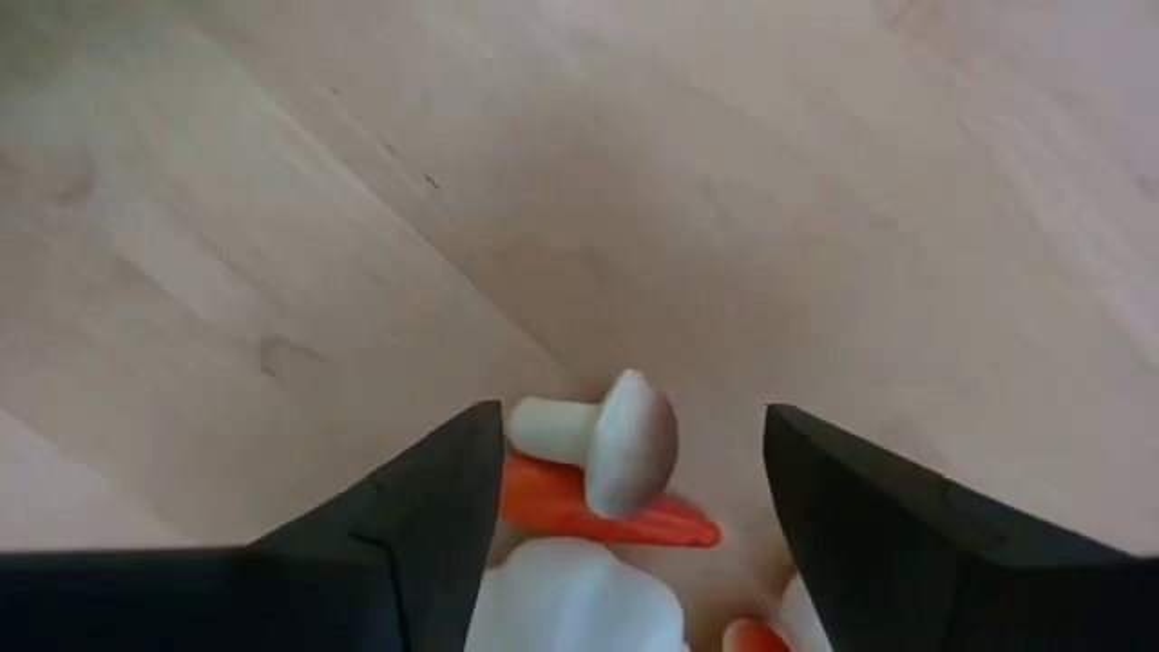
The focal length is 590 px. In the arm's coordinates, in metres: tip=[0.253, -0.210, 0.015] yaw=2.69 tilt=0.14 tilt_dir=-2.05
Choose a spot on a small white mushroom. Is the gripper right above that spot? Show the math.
Small white mushroom: at (607, 441)
Spot straight below the gripper: (635, 415)
Error right in the picture ≈ -0.006 m
Error up in the picture ≈ -0.004 m
Picture right, in the arm's axes = (cos(yaw), sin(yaw)) = (cos(2.69), sin(2.69)) = (-0.900, 0.436)
Picture up, in the arm's axes = (-sin(yaw), cos(yaw)) = (-0.436, -0.900)
Move = error right × picture right + error up × picture up = -0.006 × (-0.900, 0.436) + (-0.004) × (-0.436, -0.900) = (0.007, 0.001) m
New position = tip + move = (0.253, -0.210) + (0.007, 0.001) = (0.260, -0.209) m
Distance to move = √(0.007² + 0.001²) = 0.007 m
Lined up (within 0.02 m)? 0.007 < 0.02, so yes
